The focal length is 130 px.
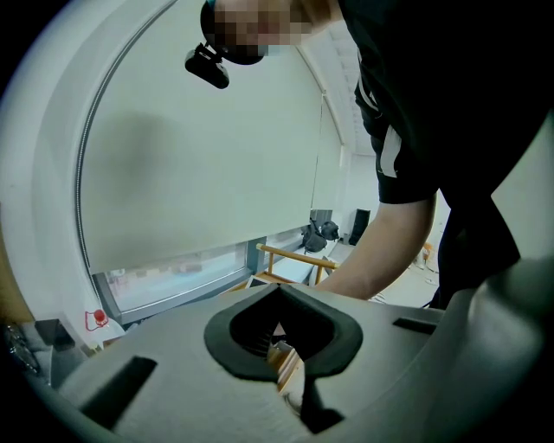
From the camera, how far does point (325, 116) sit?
1.59 metres

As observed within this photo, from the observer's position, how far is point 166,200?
364 mm

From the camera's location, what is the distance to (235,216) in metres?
0.63

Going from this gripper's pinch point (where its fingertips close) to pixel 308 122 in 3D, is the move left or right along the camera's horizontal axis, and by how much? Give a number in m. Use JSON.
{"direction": "right", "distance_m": 0.314}

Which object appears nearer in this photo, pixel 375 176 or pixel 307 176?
pixel 307 176

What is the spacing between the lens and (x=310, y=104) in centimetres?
111.2

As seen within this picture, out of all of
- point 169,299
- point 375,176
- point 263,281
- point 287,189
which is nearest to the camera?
point 263,281

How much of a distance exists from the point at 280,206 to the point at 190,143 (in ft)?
2.28

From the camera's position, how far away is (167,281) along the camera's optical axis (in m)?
0.66

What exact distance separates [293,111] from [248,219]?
0.94 m

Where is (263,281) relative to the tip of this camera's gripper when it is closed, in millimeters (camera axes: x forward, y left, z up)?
(118, 33, -63)

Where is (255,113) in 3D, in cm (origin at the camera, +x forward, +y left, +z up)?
(59.9, 11.7, 58.3)

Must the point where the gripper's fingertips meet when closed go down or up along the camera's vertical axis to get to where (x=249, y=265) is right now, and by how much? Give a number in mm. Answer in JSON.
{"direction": "down", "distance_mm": 304}

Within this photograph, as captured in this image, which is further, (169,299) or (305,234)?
(305,234)

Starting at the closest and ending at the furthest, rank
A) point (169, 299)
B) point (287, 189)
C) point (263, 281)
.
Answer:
1. point (263, 281)
2. point (169, 299)
3. point (287, 189)

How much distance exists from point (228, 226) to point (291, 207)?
2.075 feet

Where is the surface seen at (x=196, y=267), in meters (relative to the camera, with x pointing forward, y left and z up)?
(0.888, 0.631, -0.378)

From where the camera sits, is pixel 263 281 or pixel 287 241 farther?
pixel 287 241

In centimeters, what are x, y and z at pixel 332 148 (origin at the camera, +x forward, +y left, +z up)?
(209.4, -101.1, 129.4)

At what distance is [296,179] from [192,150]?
857 millimetres

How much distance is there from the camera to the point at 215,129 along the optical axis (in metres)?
0.45

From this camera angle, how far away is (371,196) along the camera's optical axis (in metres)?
3.29

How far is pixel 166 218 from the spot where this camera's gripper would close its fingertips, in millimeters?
474

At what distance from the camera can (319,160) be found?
156.3 cm

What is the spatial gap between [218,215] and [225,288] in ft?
1.66

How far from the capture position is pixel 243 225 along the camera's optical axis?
691mm

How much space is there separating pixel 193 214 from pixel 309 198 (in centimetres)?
122.2
